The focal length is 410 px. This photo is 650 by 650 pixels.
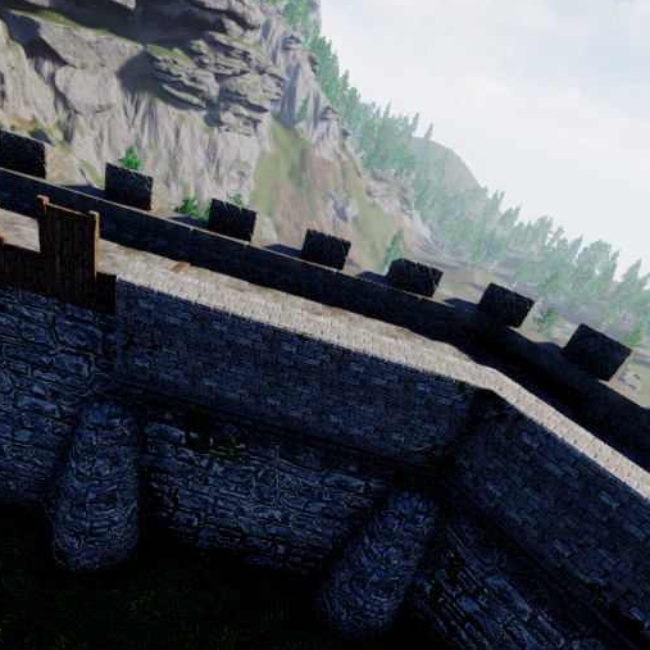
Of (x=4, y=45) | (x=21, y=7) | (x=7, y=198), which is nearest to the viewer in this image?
(x=7, y=198)

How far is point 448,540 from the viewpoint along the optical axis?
10510mm

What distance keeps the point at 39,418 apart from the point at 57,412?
0.65 m

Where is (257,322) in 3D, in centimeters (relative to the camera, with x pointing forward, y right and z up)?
(847, -141, 2)

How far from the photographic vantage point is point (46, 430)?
11010 millimetres

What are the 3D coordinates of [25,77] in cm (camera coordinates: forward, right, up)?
(6782, -4844, 3962)

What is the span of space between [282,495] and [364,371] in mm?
5115

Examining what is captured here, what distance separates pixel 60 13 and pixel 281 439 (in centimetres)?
9419

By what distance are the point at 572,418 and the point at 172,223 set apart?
39.9 feet

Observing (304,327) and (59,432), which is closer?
(304,327)

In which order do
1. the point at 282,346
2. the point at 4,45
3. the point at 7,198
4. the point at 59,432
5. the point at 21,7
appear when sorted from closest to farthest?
the point at 282,346, the point at 59,432, the point at 7,198, the point at 4,45, the point at 21,7

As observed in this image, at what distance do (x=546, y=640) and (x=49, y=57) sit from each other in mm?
96714

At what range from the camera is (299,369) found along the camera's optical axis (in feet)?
29.2

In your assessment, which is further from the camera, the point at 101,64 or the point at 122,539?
the point at 101,64

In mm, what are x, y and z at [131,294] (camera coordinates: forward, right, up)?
(8421, -3975, 598)

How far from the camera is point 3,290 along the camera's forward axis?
361 inches

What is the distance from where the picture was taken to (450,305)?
12503mm

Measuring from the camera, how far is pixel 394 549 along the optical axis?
34.2 feet

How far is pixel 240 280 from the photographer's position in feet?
40.3

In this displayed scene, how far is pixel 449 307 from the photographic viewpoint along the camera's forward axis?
12.5m

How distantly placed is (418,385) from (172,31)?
316 feet

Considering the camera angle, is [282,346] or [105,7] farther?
[105,7]

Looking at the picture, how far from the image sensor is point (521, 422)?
8.33 metres
